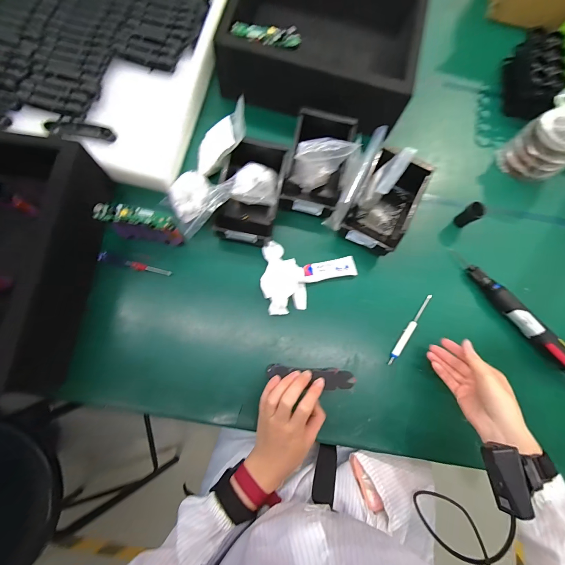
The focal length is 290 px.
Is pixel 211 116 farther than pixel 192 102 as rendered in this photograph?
Yes

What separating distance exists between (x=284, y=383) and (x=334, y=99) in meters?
0.512

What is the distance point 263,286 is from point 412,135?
1.558 ft

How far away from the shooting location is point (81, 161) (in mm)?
437

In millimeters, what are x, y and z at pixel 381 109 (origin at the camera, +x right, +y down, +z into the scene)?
(180, -315, 528)

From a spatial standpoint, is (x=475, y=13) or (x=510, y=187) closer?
(x=510, y=187)

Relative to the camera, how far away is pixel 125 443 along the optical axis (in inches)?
60.38

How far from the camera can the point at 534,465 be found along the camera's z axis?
0.334 m

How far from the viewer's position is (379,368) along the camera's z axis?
1.645 feet

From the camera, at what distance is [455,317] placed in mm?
533

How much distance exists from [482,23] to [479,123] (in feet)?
0.953

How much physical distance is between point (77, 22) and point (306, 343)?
0.746 meters

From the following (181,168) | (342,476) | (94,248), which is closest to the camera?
(342,476)

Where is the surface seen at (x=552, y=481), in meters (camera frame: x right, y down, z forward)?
(0.314, 0.231, 0.338)

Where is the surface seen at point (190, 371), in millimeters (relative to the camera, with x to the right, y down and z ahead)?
(-164, 159, 518)

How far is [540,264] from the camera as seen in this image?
0.565 m

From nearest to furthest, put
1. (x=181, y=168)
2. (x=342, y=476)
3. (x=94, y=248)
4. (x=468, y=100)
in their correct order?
(x=342, y=476) → (x=94, y=248) → (x=181, y=168) → (x=468, y=100)

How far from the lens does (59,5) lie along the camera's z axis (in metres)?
0.555

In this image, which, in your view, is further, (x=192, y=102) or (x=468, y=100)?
(x=468, y=100)

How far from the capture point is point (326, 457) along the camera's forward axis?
46.1 cm

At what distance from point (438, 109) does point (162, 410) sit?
841 mm

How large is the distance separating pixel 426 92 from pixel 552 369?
62.3 centimetres

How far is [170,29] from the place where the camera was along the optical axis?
0.578 meters
